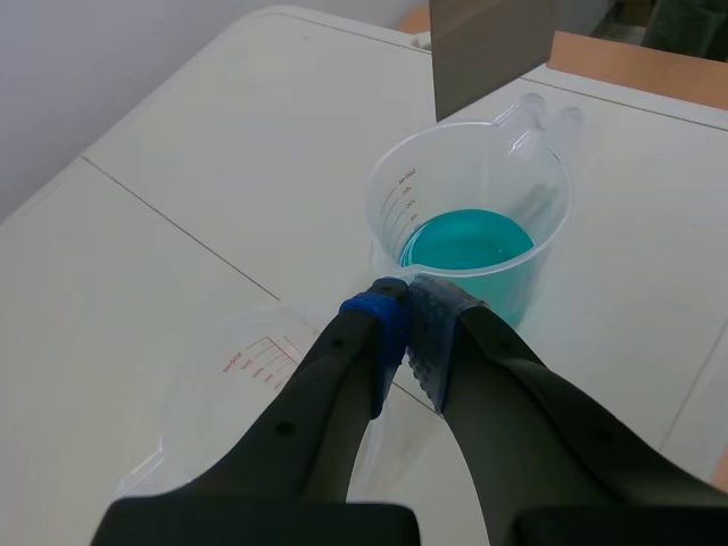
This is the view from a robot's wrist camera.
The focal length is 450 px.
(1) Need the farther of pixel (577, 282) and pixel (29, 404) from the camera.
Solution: pixel (29, 404)
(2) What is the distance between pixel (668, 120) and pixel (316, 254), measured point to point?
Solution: 0.263 meters
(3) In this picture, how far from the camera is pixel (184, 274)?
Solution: 0.342 meters
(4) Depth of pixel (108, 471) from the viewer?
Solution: 0.276 meters
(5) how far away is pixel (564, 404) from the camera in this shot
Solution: 0.072 meters
